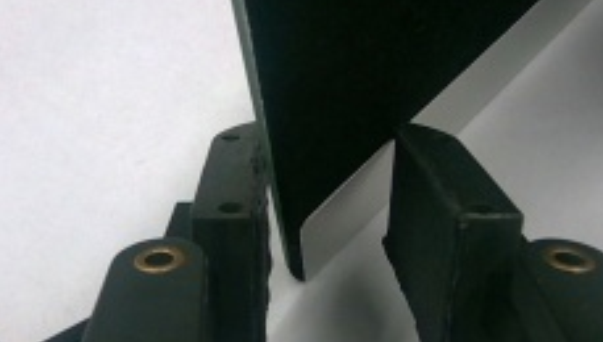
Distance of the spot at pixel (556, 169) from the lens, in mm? 130mm
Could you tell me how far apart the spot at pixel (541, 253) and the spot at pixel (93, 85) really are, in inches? 5.3in
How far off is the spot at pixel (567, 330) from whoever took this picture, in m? 0.061m
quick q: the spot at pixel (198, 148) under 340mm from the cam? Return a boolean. True
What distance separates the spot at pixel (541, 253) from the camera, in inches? 2.9in
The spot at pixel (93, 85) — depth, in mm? 168mm
